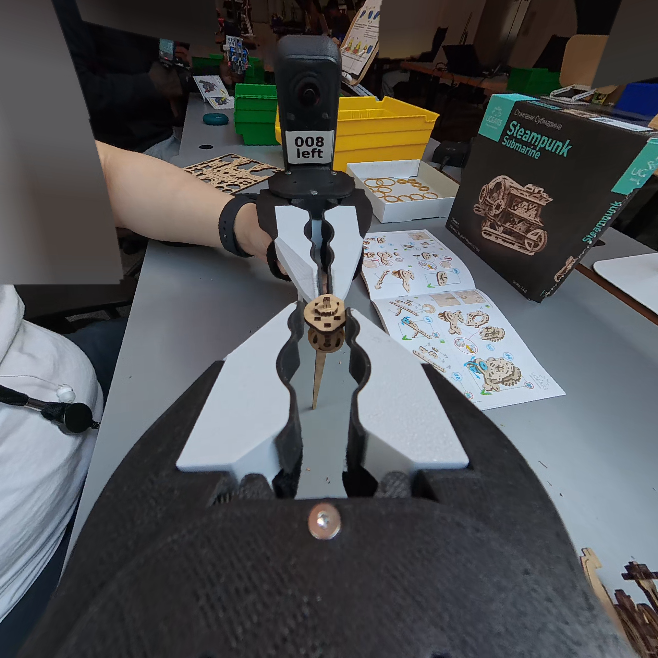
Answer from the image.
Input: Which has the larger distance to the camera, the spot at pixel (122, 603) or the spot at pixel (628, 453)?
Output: the spot at pixel (628, 453)
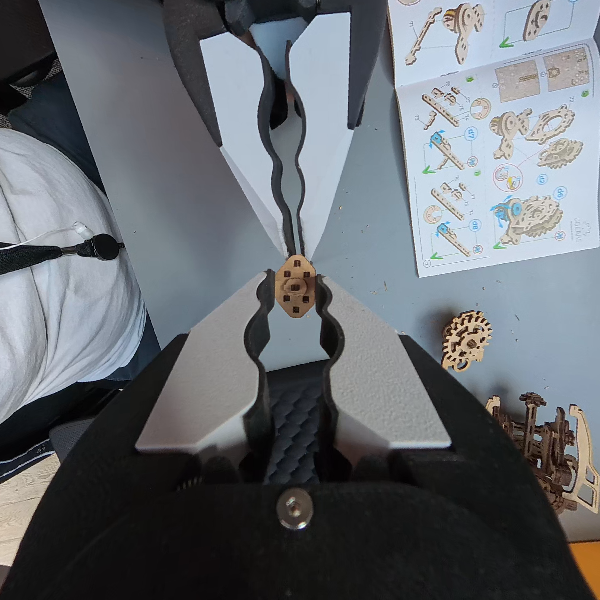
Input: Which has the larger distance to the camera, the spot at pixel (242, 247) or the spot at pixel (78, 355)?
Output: the spot at pixel (78, 355)
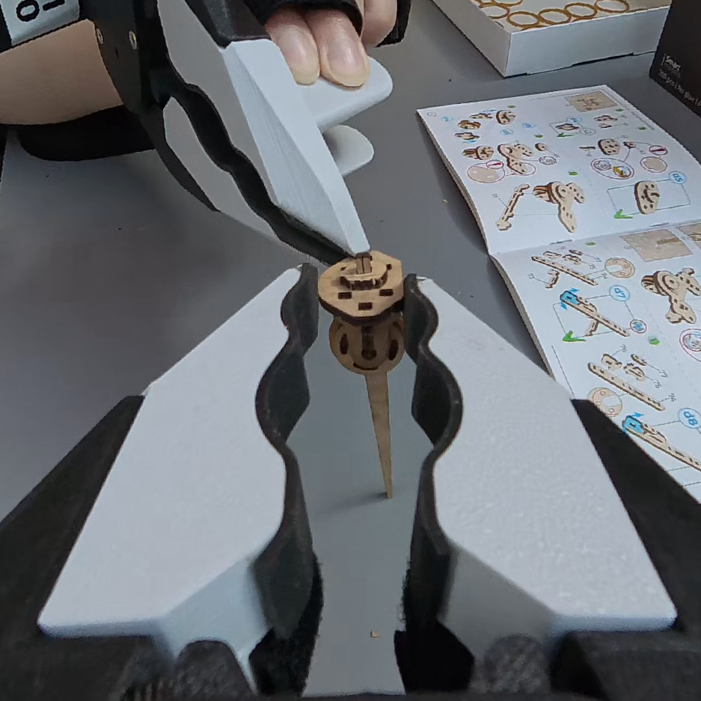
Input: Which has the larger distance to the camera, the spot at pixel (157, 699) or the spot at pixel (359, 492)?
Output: the spot at pixel (359, 492)
